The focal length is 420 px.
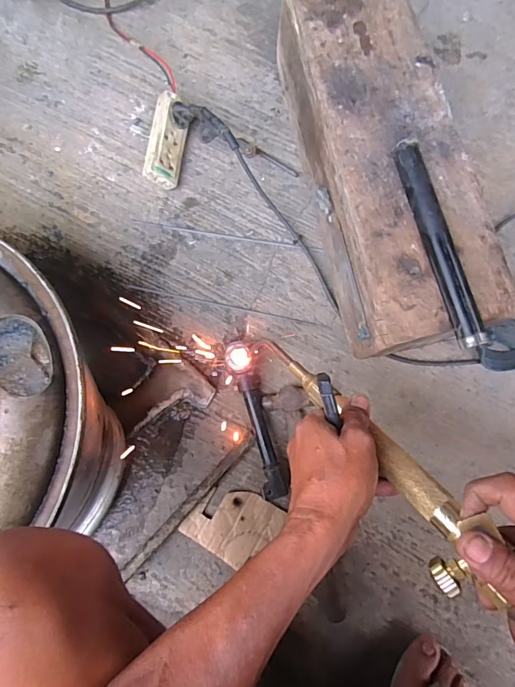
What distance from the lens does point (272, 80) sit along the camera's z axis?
0.678 metres

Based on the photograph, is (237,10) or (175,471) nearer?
(175,471)

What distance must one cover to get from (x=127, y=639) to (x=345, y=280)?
0.432 m

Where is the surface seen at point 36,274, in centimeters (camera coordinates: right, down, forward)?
(-22.5, -7.0, 42.6)

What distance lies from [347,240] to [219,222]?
21.9 cm

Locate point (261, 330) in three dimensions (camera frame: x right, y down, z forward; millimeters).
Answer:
(6, -19, 603)

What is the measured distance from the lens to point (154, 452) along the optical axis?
22.46 inches

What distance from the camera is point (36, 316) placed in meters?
0.417

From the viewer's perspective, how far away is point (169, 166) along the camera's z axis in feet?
2.022

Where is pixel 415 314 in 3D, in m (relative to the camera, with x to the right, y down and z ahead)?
(0.168, -0.031, 0.446)

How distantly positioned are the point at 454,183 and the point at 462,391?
0.283 metres

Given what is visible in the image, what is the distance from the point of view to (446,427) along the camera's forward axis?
1.909 feet

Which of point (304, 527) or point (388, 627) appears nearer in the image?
point (304, 527)

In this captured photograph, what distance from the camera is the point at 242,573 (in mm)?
270

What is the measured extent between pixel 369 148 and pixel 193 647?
19.52 inches

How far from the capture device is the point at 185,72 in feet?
2.242

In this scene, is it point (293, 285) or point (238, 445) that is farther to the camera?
point (293, 285)

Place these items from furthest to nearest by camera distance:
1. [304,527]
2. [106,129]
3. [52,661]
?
[106,129] → [304,527] → [52,661]

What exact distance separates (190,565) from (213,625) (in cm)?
32.4

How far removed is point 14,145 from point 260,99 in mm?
393

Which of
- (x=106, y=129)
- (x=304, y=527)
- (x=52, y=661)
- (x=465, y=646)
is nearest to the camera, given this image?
(x=52, y=661)

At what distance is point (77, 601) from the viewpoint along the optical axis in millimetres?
251

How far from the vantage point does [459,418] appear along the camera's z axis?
586 mm
